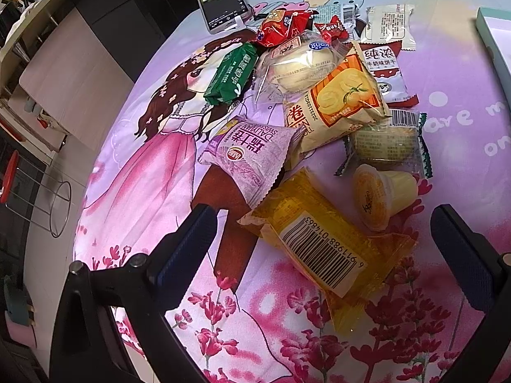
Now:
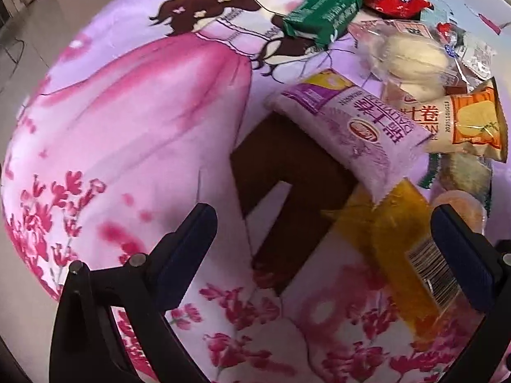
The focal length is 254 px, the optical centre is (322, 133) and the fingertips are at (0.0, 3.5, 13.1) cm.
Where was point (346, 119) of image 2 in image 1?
[226, 151]
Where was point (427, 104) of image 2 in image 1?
[293, 106]
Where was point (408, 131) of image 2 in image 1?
[269, 138]
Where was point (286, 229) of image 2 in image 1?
[229, 243]
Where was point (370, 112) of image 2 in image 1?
[240, 138]
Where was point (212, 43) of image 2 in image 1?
[170, 135]
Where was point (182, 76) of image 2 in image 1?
[157, 165]
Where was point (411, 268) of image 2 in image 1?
[288, 250]
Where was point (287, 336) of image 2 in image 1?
[246, 326]
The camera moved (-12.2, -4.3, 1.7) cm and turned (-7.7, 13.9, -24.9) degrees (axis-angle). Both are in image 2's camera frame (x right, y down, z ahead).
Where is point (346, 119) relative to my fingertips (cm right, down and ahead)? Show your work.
Match in image 1: (226, 151)
Lens distortion: small
With the camera's turn undone = (226, 151) rotated by (7.7, -13.9, 24.9) degrees = (157, 55)
Disparity in x = 157 − 346 = -189 px
Pixels from centre = 157 − 322 = -165 px
Depth = (focal length × move right − pixels from centre × move ahead) ÷ disparity = (254 × (-12.2) − (-165) × 1.7) ÷ (-189) = (-3098.8 − (-280.5)) ÷ (-189) = -2818.3 ÷ (-189) = 14.9 cm
Right of the camera = (x − centre x) × depth ÷ focal length = (346 − 322) × 14.9 ÷ 254 = 1.4 cm
Down from the camera = (y − centre y) × depth ÷ focal length = (119 − 133) × 14.9 ÷ 254 = -0.8 cm
From the fingertips = (right, down, depth) − fingertips = (1.4, -0.8, 14.9) − (0.0, 3.5, 13.1) = (1.4, -4.3, 1.8) cm
Between the fingers? no
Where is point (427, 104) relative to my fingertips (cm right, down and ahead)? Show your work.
Match in image 1: (293, 106)
Lens distortion: small
With the camera's turn undone = (293, 106) rotated by (7.7, -13.9, 24.9) degrees = (251, 45)
Disparity in x = 251 − 427 = -176 px
Pixels from centre = 251 − 322 = -71 px
Depth = (focal length × move right − pixels from centre × move ahead) ÷ disparity = (254 × (-12.2) − (-71) × 1.7) ÷ (-176) = (-3098.8 − (-120.7)) ÷ (-176) = -2978.1 ÷ (-176) = 16.9 cm
Right of the camera ≈ 7.5 cm
Down from the camera ≈ -2.1 cm
From the fingertips = (right, down, depth) − fingertips = (7.5, -2.1, 16.9) − (0.0, 3.5, 13.1) = (7.5, -5.6, 3.8) cm
Between the fingers? no
